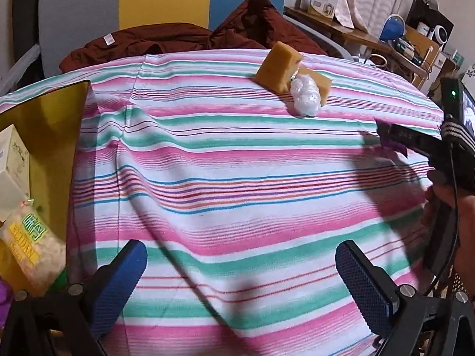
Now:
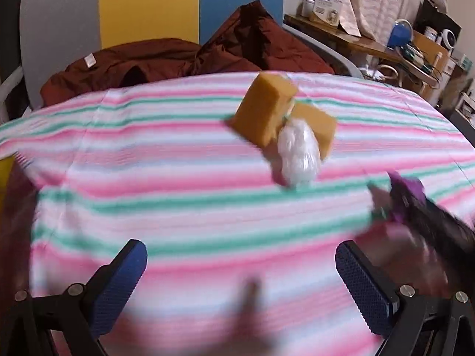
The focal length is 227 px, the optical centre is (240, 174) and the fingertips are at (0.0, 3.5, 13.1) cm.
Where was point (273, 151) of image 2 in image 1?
[286, 96]
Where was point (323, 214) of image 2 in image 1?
[326, 135]
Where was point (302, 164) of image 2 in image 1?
[308, 99]
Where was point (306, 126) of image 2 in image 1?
[310, 78]
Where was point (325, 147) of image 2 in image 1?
[323, 96]
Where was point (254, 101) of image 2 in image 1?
[272, 61]
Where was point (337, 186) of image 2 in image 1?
[335, 121]
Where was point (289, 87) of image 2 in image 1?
[297, 54]
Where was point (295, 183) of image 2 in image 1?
[304, 112]
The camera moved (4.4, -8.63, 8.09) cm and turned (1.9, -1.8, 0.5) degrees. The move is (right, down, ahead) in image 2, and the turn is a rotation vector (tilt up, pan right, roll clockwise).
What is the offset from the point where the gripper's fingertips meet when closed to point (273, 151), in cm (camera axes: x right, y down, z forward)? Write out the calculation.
In image 1: (286, 96)
Lens distortion: too large to triangulate
Depth ≈ 26.3 cm
Right of the camera ≈ 4.0 cm
Down from the camera ≈ -2.7 cm
From the fingertips = (right, down, depth) - fingertips = (4.0, -2.7, 26.3) - (0.0, 3.5, 13.1) = (4.0, -6.2, 13.2) cm
Between the fingers? no
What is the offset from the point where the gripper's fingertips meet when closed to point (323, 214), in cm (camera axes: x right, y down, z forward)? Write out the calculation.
In image 1: (326, 135)
Lens distortion: too large to triangulate
Depth ≈ 21.1 cm
Right of the camera ≈ 8.3 cm
Down from the camera ≈ 3.9 cm
From the fingertips = (right, down, depth) - fingertips = (8.3, 3.9, 21.1) - (0.0, 3.5, 13.1) = (8.3, 0.4, 8.0) cm
Between the fingers? no
